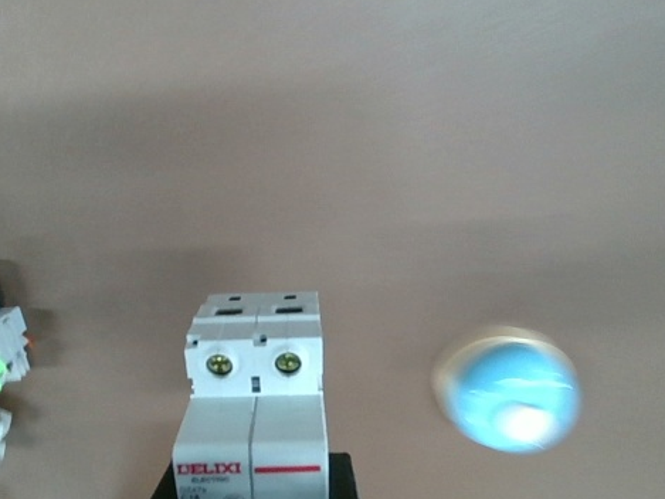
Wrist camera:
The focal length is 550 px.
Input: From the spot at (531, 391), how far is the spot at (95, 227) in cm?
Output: 23.1cm
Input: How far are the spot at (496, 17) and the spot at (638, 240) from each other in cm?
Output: 13.1cm
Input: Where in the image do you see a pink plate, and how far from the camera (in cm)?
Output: The camera can't see the pink plate from here.
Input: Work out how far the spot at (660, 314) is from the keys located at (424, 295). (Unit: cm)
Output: I can't find the keys in this picture.
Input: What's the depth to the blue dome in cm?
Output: 27.0cm
